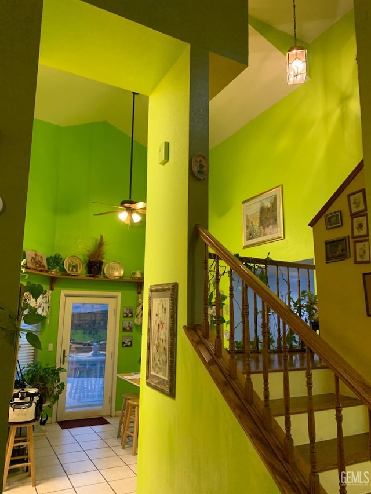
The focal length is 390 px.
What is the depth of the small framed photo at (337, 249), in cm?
336.1
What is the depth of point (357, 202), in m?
3.211
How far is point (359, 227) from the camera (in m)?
3.182
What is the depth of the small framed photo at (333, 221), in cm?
342.8
